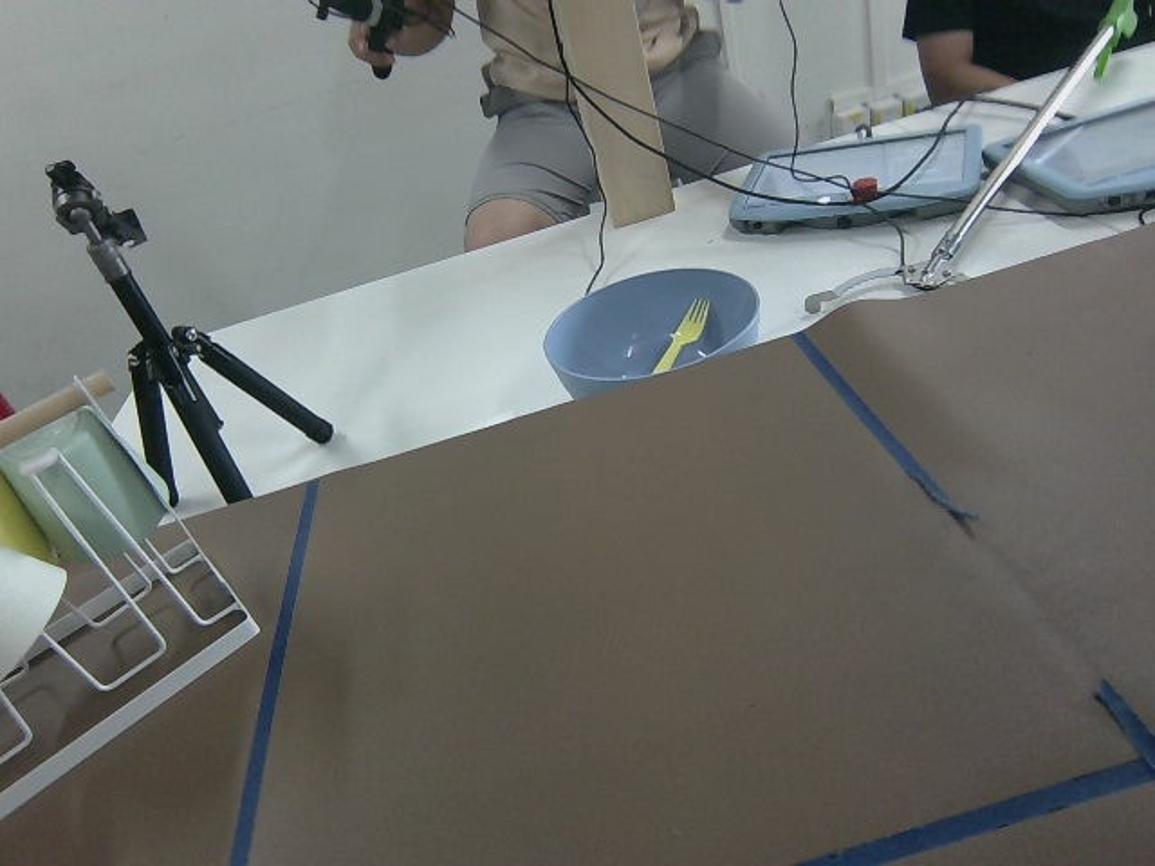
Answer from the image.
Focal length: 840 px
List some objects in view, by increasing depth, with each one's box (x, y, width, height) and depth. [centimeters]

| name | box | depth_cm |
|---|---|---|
| white cup | [0, 547, 67, 131] | 44.4 |
| wooden rolling pin | [0, 372, 114, 75] | 47.7 |
| white wire dish rack | [0, 397, 258, 422] | 51.1 |
| light green cup | [0, 406, 166, 155] | 51.4 |
| black tripod | [45, 161, 289, 344] | 75.2 |
| yellow fork | [653, 298, 56, 75] | 80.7 |
| blue bowl | [543, 269, 217, 130] | 81.5 |
| wooden board | [554, 0, 119, 226] | 107.5 |

